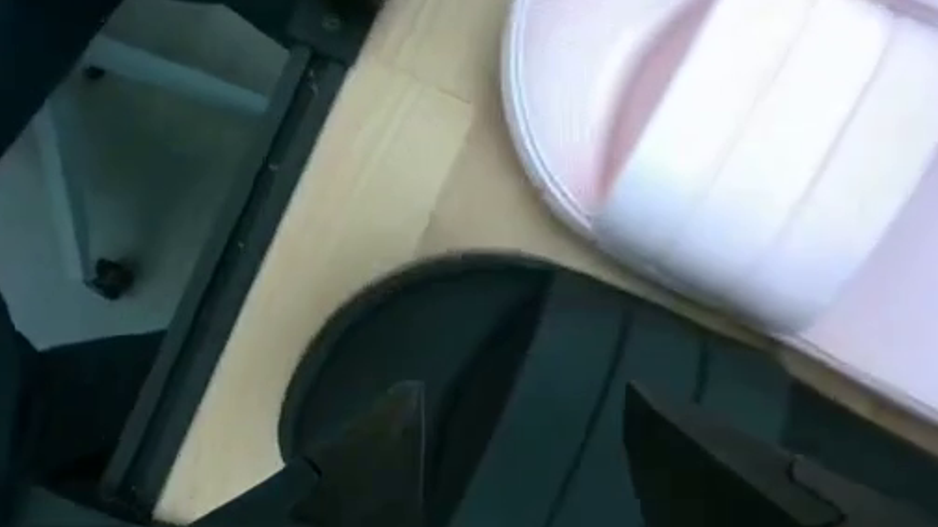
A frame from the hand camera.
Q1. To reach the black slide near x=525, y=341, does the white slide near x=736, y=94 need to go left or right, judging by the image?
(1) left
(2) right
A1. (1)

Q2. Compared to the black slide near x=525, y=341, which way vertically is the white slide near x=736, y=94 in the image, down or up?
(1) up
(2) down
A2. (1)

